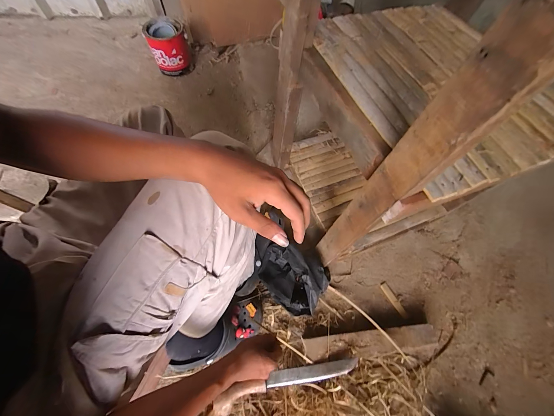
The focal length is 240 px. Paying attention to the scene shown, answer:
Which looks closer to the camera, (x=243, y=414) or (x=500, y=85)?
(x=500, y=85)

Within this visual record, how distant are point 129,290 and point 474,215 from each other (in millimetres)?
996

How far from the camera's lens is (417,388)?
582 millimetres

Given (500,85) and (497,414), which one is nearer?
(500,85)

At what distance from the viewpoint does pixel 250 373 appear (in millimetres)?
457

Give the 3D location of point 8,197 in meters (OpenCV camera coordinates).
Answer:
(-0.489, -0.019, 0.443)

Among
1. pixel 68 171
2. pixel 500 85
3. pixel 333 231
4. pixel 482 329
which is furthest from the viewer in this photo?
pixel 482 329

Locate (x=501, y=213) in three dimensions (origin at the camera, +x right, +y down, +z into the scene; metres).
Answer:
(0.759, 0.019, 0.808)

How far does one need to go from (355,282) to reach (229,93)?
0.895m

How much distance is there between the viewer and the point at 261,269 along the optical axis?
2.129 ft

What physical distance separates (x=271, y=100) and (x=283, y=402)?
977 millimetres

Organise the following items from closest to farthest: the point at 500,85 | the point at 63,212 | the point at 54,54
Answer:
the point at 500,85 → the point at 63,212 → the point at 54,54

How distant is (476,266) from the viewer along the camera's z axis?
734 millimetres

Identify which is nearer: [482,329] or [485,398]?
[485,398]

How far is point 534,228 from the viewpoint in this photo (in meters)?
0.798

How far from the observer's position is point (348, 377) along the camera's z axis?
572 mm

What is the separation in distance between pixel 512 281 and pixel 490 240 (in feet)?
0.419

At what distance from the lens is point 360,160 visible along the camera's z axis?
1.365ft

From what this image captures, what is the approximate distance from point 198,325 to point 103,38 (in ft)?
4.550

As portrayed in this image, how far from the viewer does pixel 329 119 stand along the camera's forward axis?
0.457m

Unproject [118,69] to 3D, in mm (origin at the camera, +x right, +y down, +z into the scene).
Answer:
(-694, -606, 1061)

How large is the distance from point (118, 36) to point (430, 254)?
1.602 metres

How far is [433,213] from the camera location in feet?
2.343
